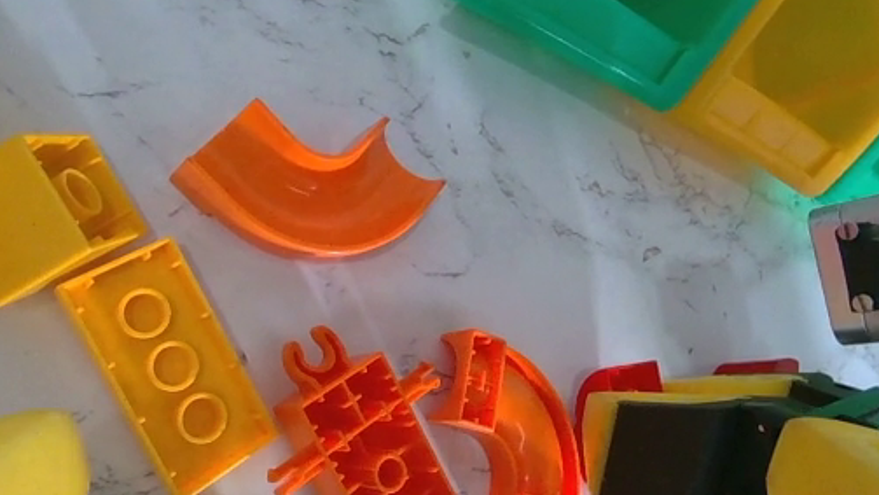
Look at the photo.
1. Listing them left to right as the camera sees them, which should I name first, the small yellow block at x=140, y=310 or the orange curved lego at x=296, y=200?
The small yellow block.
2. In a left-right flipped copy of this picture, which side would the orange curved lego at x=296, y=200 be on relative to the small yellow block at x=140, y=310, right or left?
Left.
3. Suppose the image is mirrored so that its left and right trade places. Is the orange-yellow plastic bin at x=809, y=81 then on the right or left side?
Left.
